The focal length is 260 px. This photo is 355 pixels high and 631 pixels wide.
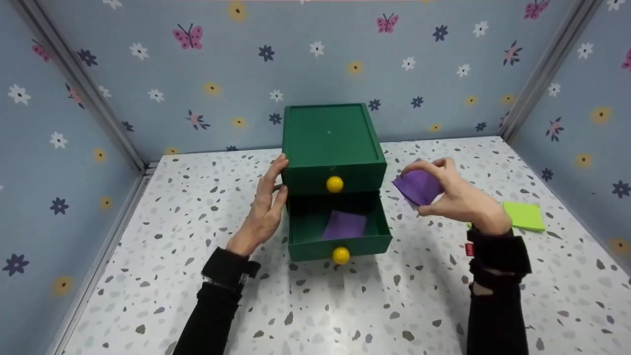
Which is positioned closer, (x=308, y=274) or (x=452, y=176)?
(x=452, y=176)

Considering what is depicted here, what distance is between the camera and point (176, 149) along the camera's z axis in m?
0.809

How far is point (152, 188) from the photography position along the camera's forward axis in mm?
716

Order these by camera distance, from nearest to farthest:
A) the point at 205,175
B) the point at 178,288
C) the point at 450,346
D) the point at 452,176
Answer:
the point at 452,176, the point at 450,346, the point at 178,288, the point at 205,175

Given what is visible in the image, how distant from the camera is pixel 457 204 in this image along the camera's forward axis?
389 millimetres

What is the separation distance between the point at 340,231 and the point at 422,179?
183 millimetres

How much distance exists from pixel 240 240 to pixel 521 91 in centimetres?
90.3

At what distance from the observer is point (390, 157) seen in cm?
80.0

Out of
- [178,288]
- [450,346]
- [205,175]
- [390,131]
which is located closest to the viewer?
[450,346]

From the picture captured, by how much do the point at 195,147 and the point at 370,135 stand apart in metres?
0.577

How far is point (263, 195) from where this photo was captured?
0.447 meters

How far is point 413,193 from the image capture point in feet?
1.525

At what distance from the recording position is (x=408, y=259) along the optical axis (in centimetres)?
56.6

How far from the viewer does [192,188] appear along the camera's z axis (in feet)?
2.353

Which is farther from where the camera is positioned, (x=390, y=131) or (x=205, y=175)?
(x=390, y=131)

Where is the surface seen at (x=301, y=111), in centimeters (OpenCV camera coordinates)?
(-4.7, -15.1, 56.7)

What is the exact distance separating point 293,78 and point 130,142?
517 millimetres

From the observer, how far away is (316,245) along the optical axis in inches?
18.38

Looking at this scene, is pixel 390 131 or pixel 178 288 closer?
pixel 178 288

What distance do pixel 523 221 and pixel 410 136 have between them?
390 millimetres

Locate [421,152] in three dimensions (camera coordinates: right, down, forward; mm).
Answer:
(311, -90, 817)

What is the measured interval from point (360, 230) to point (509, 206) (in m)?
0.417

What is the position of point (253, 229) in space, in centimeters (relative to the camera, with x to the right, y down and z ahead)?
(-11.8, 8.4, 44.5)
